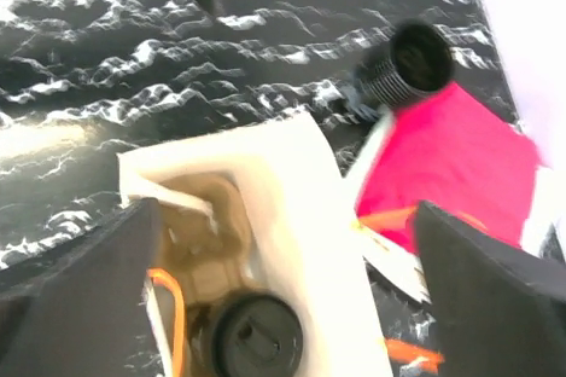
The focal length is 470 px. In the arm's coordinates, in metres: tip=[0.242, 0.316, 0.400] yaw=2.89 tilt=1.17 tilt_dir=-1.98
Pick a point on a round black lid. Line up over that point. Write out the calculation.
Round black lid: pixel (250, 341)
Going straight down, the gripper lands at: (158, 258)
Error right in the image ~ 0.066 m
Error up in the image ~ -0.071 m
Image right, in the arm's axes = (cos(yaw), sin(yaw)) = (cos(2.89), sin(2.89)) = (-0.969, 0.249)
Image up, in the arm's axes = (-sin(yaw), cos(yaw)) = (-0.249, -0.969)
Move = error right * image right + error up * image up = 0.066 * (-0.969, 0.249) + (-0.071) * (-0.249, -0.969) = (-0.046, 0.085) m
New position = tip + move = (0.242, 0.316) + (-0.046, 0.085) = (0.196, 0.401) m
Distance to move = sqrt((-0.046)**2 + 0.085**2) = 0.097 m
Already lined up (within 0.02 m)? 0.097 >= 0.02, so no
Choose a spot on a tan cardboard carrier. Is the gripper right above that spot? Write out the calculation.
Tan cardboard carrier: pixel (205, 251)
Going straight down, the gripper lands at: (158, 258)
Error right in the image ~ 0.046 m
Error up in the image ~ 0.007 m
Image right, in the arm's axes = (cos(yaw), sin(yaw)) = (cos(2.89), sin(2.89)) = (-0.969, 0.249)
Image up, in the arm's axes = (-sin(yaw), cos(yaw)) = (-0.249, -0.969)
Move = error right * image right + error up * image up = 0.046 * (-0.969, 0.249) + 0.007 * (-0.249, -0.969) = (-0.046, 0.005) m
New position = tip + move = (0.242, 0.316) + (-0.046, 0.005) = (0.196, 0.321) m
Distance to move = sqrt((-0.046)**2 + 0.005**2) = 0.046 m
Lined up (within 0.02 m)? 0.046 >= 0.02, so no
